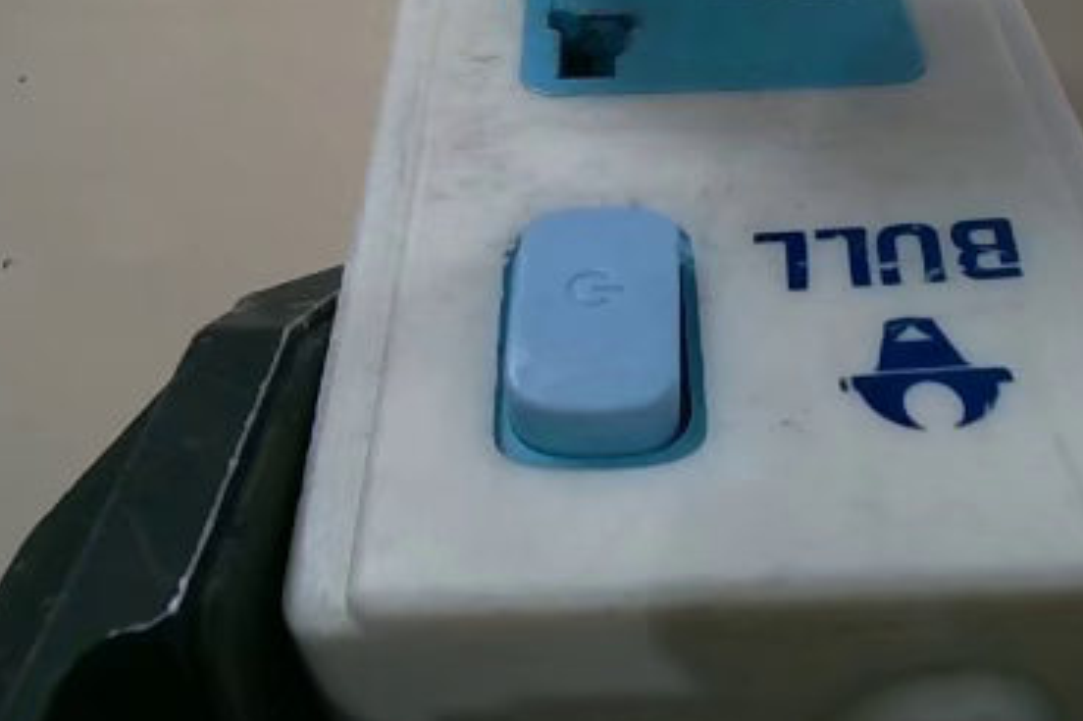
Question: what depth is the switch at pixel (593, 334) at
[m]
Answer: Approximately 0.068 m

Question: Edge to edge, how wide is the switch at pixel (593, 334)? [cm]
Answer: Approximately 1.2 cm

